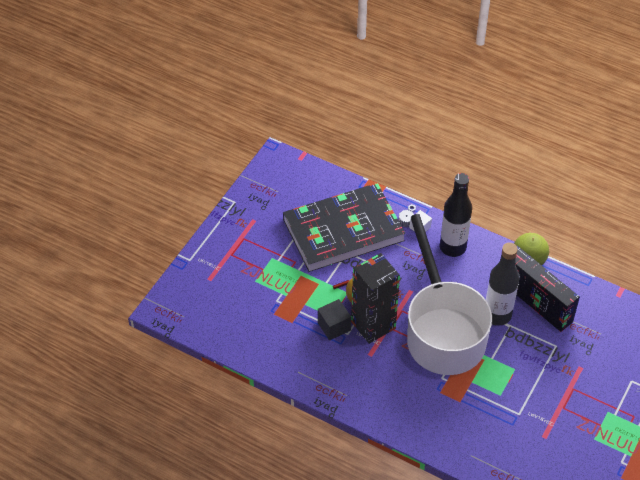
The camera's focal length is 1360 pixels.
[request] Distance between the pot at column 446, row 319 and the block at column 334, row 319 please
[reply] 0.24 metres
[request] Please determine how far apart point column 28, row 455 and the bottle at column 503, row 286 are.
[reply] 1.39 metres
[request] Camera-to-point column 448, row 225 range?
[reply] 2.90 metres
